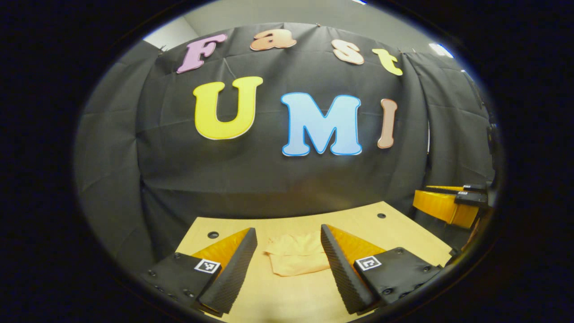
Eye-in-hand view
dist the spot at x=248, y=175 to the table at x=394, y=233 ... 82.6 cm
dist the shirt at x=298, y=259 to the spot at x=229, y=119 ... 75.6 cm
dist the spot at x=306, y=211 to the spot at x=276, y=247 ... 31.9 cm
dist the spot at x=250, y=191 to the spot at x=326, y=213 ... 46.1 cm
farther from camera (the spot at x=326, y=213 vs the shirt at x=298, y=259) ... the spot at x=326, y=213
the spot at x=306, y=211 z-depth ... 76.2 cm
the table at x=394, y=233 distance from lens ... 48.4 cm
